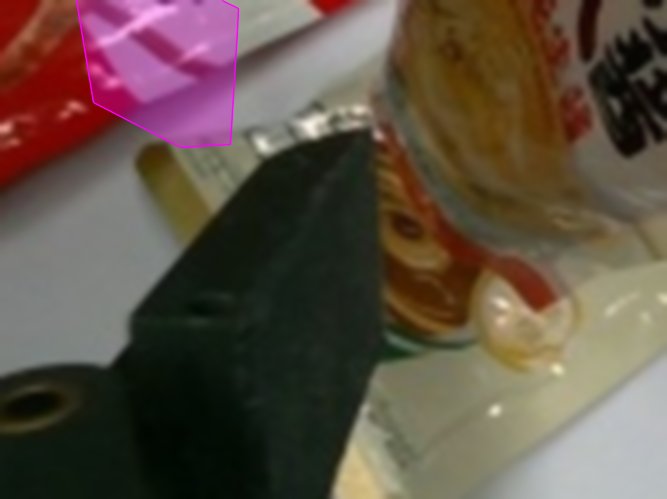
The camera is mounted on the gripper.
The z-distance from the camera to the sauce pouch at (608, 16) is 13.0 cm.
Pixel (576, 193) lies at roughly 15.7 cm from the camera.
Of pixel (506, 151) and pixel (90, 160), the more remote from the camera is pixel (90, 160).
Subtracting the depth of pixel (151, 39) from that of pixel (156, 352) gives -23.1 cm.
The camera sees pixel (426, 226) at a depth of 26.7 cm.
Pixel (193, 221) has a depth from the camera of 27.9 cm.
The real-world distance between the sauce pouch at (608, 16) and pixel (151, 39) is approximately 19.5 cm.
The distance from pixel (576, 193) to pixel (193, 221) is 14.1 cm.
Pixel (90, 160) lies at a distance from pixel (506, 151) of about 15.9 cm.
